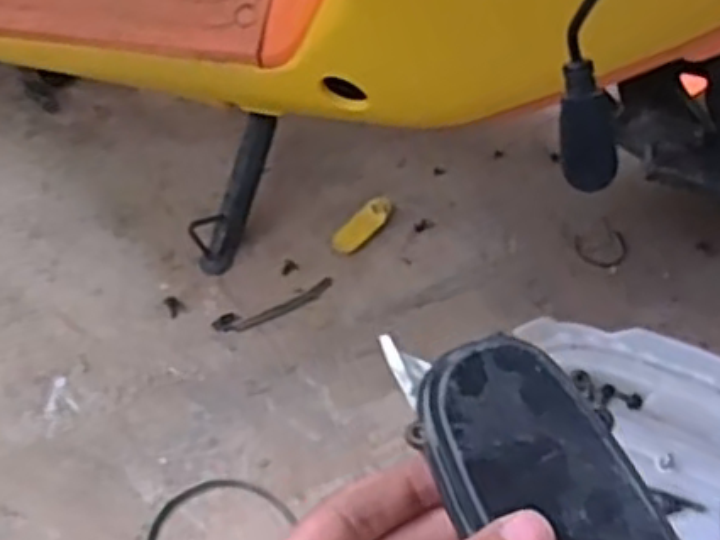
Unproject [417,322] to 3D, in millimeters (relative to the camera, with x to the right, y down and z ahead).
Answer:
(54, 50, 949)

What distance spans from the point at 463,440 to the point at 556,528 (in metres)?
0.036

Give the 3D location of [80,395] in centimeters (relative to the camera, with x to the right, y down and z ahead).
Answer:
(-24.9, 11.2, 90.2)

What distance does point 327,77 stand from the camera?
81.4 cm

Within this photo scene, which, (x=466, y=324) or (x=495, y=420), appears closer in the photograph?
(x=495, y=420)

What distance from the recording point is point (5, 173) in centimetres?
106.3

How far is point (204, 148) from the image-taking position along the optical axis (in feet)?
3.434

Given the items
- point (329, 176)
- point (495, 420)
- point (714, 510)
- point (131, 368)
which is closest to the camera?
point (495, 420)

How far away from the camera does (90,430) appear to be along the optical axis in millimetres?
879

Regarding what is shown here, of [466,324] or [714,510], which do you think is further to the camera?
[466,324]

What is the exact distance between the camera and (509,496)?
27.8 cm

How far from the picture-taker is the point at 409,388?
1.012 ft

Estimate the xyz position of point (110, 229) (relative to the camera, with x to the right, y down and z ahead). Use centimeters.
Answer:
(-24.9, -4.0, 101.4)

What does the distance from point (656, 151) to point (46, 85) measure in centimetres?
68.1

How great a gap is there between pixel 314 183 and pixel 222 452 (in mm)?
312

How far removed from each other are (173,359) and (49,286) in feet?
0.494

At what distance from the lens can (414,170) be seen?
1.050m

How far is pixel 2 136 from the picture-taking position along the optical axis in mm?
1097

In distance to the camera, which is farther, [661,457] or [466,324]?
[466,324]

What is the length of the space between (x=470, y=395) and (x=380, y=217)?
71.3 centimetres

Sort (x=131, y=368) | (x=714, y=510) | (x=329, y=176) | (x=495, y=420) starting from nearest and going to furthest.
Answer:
(x=495, y=420) → (x=714, y=510) → (x=131, y=368) → (x=329, y=176)

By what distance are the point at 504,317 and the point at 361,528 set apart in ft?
2.204

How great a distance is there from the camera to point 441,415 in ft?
0.960
